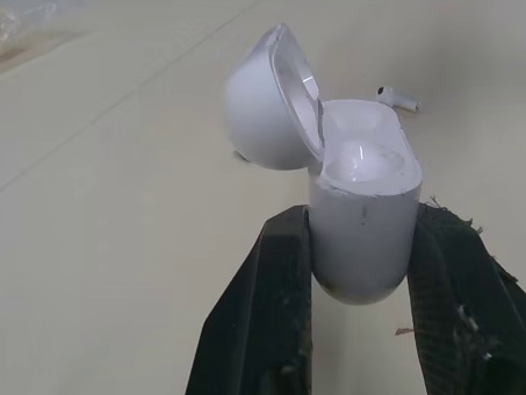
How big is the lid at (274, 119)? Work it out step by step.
Real size ≈ 2.3 cm
Endpoints: (257, 45), (286, 169)
Apparent size = sqrt((286 - 257)^2 + (169 - 45)^2) = 127 px
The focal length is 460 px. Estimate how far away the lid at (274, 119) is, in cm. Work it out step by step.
Depth = focal length * real size / apparent size = 460 * 2.3 / 127 = 8.3 cm
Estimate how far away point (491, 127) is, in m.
0.264
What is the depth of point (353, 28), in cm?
42.0
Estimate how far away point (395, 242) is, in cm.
8.1
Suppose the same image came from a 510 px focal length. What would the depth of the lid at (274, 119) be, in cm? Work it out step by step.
Depth = focal length * real size / apparent size = 510 * 2.3 / 127 = 9.2 cm
